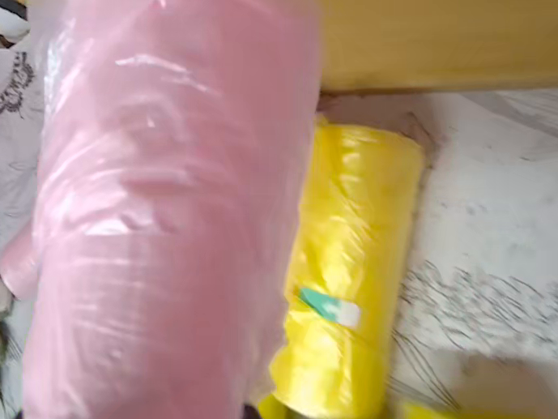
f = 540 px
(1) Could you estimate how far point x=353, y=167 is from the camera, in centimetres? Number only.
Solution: 28.4
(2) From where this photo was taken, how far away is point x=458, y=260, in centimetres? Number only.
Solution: 30.5
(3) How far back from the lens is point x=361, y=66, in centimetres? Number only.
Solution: 33.1
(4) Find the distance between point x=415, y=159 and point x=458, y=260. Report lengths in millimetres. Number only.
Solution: 51
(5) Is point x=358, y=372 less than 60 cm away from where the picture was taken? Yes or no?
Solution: Yes
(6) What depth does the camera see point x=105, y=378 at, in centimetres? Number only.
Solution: 8.0
